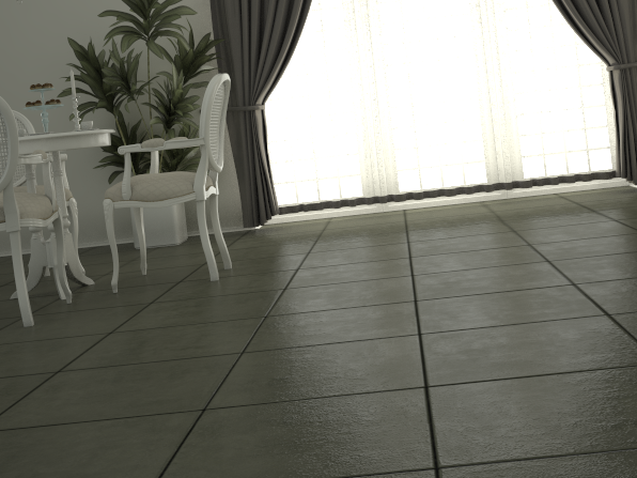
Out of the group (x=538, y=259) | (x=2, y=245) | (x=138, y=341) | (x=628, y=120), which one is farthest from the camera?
(x=2, y=245)

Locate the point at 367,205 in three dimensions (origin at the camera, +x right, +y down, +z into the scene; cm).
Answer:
(39, -27, 759)

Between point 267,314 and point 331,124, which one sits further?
point 331,124

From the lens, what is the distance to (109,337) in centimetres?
373

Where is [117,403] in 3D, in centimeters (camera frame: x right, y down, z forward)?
(-56, 45, 274)

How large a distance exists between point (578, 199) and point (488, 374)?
14.9 ft

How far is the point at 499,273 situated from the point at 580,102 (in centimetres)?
336

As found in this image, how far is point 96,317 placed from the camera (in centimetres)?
423

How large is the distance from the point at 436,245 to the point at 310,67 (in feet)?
8.08

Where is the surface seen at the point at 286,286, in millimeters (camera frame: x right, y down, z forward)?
(-145, 214, 4450)

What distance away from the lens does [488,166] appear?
23.4 feet

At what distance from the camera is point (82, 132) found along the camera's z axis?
4775 mm

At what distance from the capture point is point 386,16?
278 inches

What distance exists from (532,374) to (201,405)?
883 millimetres

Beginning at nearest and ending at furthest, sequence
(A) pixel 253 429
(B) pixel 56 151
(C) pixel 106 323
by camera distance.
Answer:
(A) pixel 253 429 < (C) pixel 106 323 < (B) pixel 56 151

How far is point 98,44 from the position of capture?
7.35m

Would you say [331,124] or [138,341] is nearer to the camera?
[138,341]

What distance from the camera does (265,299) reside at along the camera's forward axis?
13.6 feet

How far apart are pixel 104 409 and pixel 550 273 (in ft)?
6.64

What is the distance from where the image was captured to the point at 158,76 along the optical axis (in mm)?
6651

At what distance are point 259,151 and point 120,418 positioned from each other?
15.0 ft

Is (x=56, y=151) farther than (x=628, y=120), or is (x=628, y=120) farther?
(x=628, y=120)

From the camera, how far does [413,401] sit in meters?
2.41
